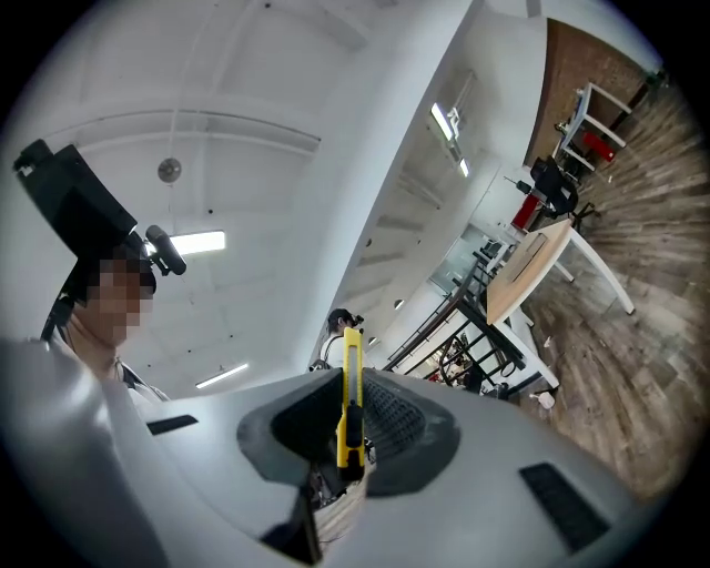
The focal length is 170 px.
Question: Is the point at (267, 338) out past 2.2 m from the camera?
1) No 2) Yes
Answer: 2)

Question: How far is the point at (267, 338) away from the point at (338, 190)?
1) 4.37 m 2) 1.95 m 3) 2.92 m 4) 1.30 m
Answer: 1)

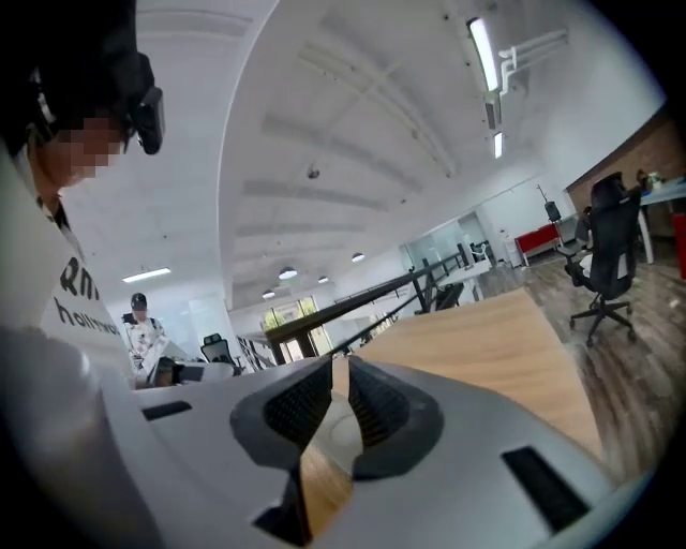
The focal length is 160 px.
Question: Is the point at (436, 139) out past 2 m from the camera?
1) No 2) Yes
Answer: 2)

Question: How far is the point at (355, 427) away from the point at (436, 139)?
1) 4.48 m 2) 9.75 m
Answer: 1)

